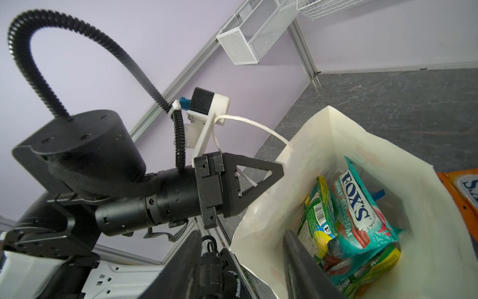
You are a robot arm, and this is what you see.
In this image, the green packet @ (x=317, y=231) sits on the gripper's right.
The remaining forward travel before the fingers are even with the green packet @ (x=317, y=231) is 10 centimetres.
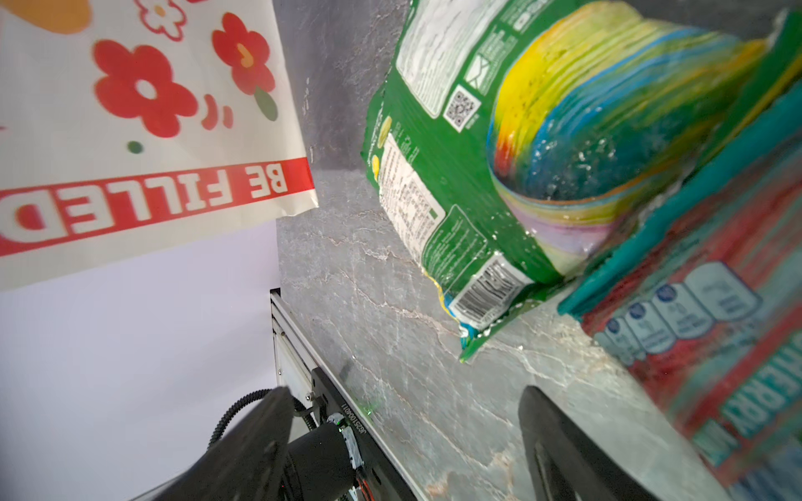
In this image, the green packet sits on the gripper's right.
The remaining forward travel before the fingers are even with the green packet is 3 centimetres.
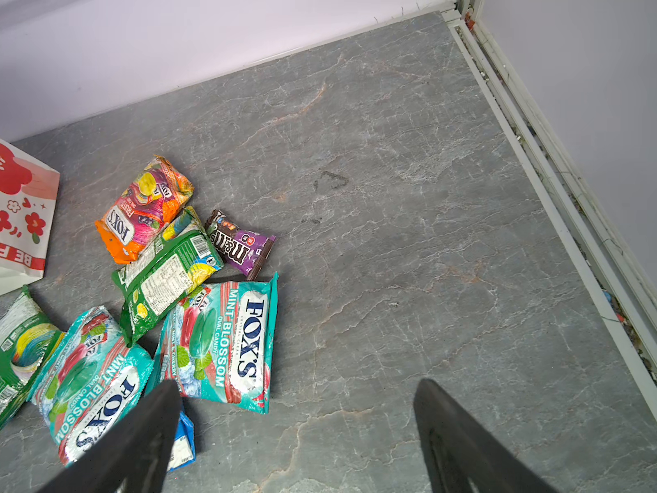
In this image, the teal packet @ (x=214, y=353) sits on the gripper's left.
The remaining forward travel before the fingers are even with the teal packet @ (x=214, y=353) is 15 centimetres.
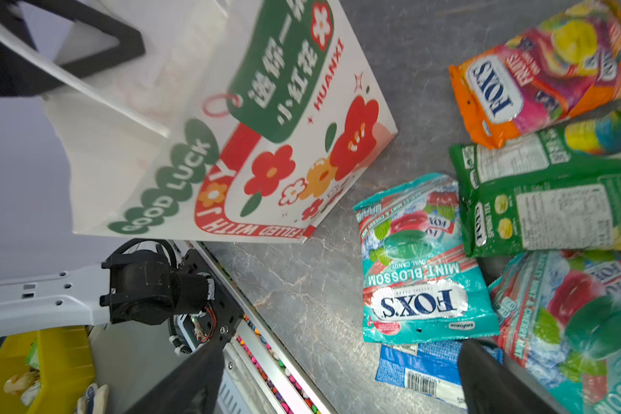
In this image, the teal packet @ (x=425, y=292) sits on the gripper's right.
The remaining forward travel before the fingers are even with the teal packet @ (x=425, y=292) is 14 centimetres.
